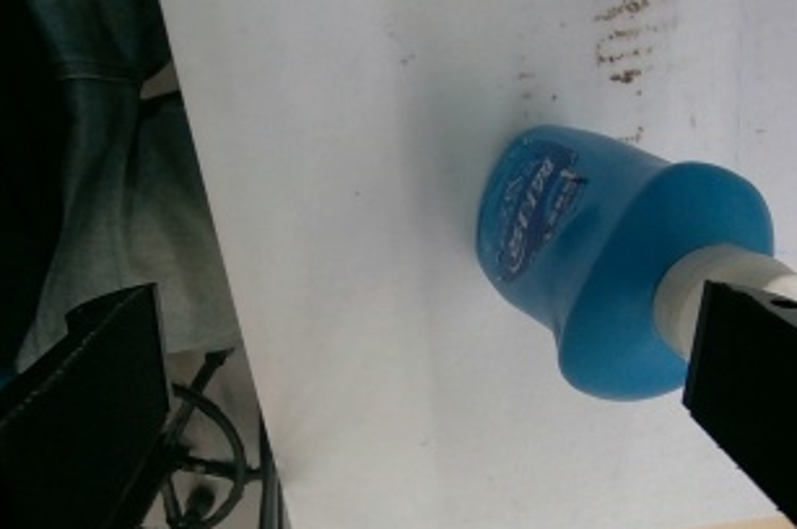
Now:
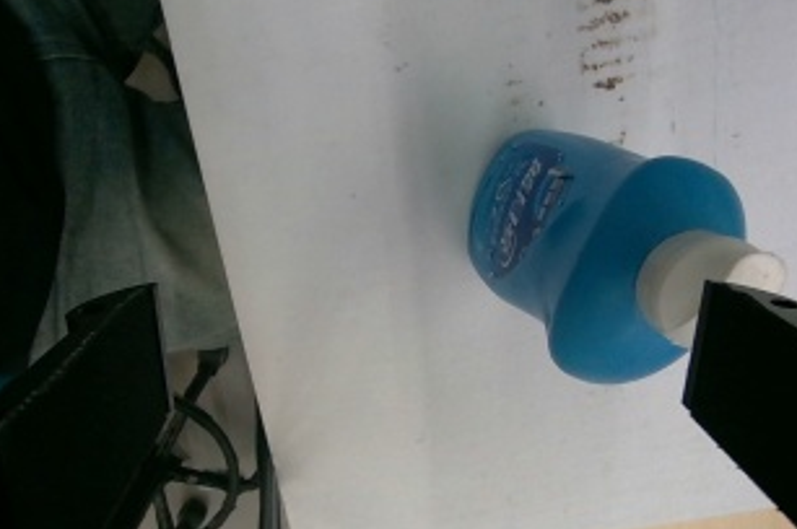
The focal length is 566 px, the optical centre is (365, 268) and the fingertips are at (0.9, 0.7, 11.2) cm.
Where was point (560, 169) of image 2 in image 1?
[573, 172]
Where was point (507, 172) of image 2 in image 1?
[517, 171]
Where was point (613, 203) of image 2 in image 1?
[631, 212]
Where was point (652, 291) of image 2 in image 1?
[672, 311]
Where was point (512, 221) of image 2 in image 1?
[522, 224]
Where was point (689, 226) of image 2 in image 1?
[713, 240]
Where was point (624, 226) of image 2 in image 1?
[642, 238]
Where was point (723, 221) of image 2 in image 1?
[750, 235]
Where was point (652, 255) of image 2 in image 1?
[672, 271]
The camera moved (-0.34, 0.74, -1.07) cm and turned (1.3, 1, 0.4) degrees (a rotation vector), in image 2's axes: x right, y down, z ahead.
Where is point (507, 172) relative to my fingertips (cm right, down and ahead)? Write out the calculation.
Match in image 1: (517, 171)
Lens distortion: small
Without the rotation = (517, 171) rotated by (-1.3, -1, -0.4) degrees = (505, 184)
Parallax in y = 184 - 172 = 12 px
Pixels from centre = 184 - 268 = -84 px
Depth = (focal length × move down - pixels from centre × move ahead) / parallax = (566 × 0.74 - (-84) × (-1.07)) / 12 = (418.84 - 89.88) / 12 = 328.96 / 12 = 27.4 cm
Right of the camera = (x - centre x) × depth / focal length = (507 - 365) × 27.4 / 566 = 6.9 cm
Down from the camera = (y - centre y) × depth / focal length = (172 - 268) × 27.4 / 566 = -4.6 cm
Offset = (right, down, depth) - fingertips = (6.9, -4.6, 27.4) - (0.9, 0.7, 11.2) = (6.0, -5.3, 16.2) cm
Between the fingers? no
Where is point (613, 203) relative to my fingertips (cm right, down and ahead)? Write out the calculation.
Match in image 1: (631, 212)
Lens distortion: small
Without the rotation = (631, 212) rotated by (-1.3, -1, -0.4) degrees = (618, 224)
Parallax in y = 224 - 203 = 21 px
Pixels from centre = 224 - 268 = -44 px
Depth = (focal length × move down - pixels from centre × move ahead) / parallax = (566 × 0.74 - (-44) × (-1.07)) / 21 = (418.84 - 47.08) / 21 = 371.76 / 21 = 17.7 cm
Right of the camera = (x - centre x) × depth / focal length = (613 - 365) × 17.7 / 566 = 7.8 cm
Down from the camera = (y - centre y) × depth / focal length = (203 - 268) × 17.7 / 566 = -2.0 cm
Offset = (right, down, depth) - fingertips = (7.8, -2.0, 17.7) - (0.9, 0.7, 11.2) = (6.9, -2.7, 6.5) cm
Between the fingers? no
